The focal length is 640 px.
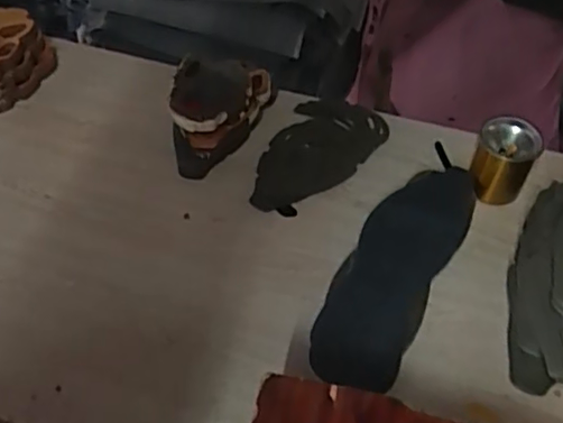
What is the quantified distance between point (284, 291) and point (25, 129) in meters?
0.464

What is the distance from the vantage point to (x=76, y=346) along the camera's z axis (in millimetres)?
700

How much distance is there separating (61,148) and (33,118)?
7.3cm

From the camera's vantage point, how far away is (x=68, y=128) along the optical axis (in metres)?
0.925

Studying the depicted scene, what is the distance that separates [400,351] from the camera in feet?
2.308

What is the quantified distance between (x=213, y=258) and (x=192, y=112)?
7.93 inches

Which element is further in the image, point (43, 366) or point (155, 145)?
point (155, 145)

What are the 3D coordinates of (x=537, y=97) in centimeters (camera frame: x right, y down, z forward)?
(67.5, -30.2, 170.2)

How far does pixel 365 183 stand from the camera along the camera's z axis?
2.794ft

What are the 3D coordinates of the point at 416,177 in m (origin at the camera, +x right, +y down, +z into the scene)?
(0.174, -0.044, 0.834)

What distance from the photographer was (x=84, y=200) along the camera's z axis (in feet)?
2.682

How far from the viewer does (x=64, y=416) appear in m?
0.652

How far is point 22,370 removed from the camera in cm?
67.6

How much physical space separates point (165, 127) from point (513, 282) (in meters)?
0.492

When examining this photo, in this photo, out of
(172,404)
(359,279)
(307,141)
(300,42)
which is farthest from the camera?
(300,42)

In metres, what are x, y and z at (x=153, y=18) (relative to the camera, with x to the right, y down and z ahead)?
(-0.314, -0.471, 1.543)

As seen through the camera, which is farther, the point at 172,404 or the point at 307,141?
the point at 307,141

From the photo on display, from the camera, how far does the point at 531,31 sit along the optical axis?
5.658 ft

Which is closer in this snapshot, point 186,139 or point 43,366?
point 43,366

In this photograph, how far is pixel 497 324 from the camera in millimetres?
737

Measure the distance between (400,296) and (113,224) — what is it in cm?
36.0

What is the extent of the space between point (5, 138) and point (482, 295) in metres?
0.674

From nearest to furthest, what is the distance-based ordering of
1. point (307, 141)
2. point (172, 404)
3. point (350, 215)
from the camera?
1. point (172, 404)
2. point (350, 215)
3. point (307, 141)
